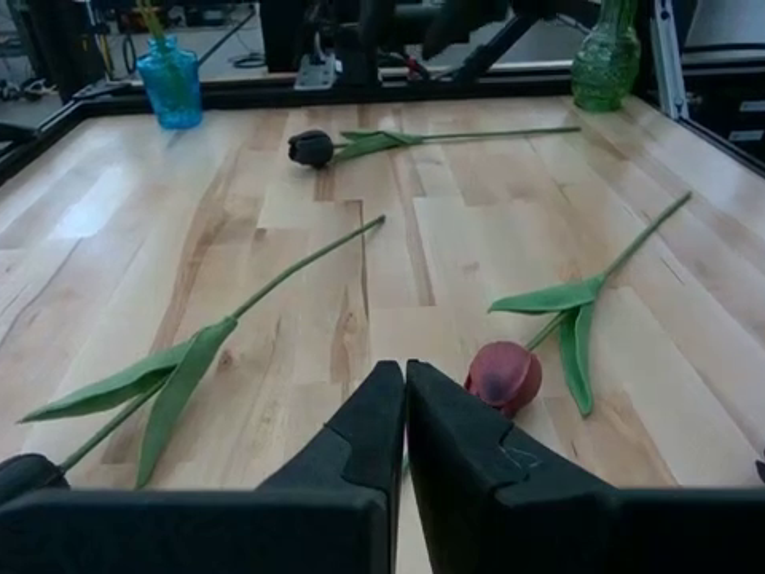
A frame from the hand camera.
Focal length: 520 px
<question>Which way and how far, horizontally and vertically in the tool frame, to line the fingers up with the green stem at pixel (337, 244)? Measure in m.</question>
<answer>To center the green stem at pixel (337, 244) on the tool axis, the gripper moves 0.026 m to the left and 0.046 m down.</answer>
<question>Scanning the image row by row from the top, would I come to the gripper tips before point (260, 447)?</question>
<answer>Yes.</answer>
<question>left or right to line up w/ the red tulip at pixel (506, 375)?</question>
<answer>Confirmed: right.</answer>
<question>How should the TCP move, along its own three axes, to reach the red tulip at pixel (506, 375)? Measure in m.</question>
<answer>Using the gripper's own axes, the move from the fingertips to the red tulip at pixel (506, 375) is 0.059 m to the right, 0.064 m down and 0.117 m forward.</answer>
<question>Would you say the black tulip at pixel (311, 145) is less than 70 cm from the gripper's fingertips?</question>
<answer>yes</answer>
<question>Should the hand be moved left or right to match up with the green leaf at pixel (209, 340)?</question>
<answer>The green leaf at pixel (209, 340)? left.</answer>
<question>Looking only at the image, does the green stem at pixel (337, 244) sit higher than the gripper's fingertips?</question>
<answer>Yes.</answer>
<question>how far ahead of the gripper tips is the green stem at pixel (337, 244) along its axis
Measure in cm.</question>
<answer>It's 28.8 cm.</answer>
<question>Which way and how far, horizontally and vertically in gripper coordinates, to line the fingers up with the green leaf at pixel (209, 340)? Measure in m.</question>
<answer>Shift 0.090 m to the left and 0.065 m down.</answer>
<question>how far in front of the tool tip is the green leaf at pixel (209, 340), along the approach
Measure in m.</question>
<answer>About 0.157 m along the axis.</answer>
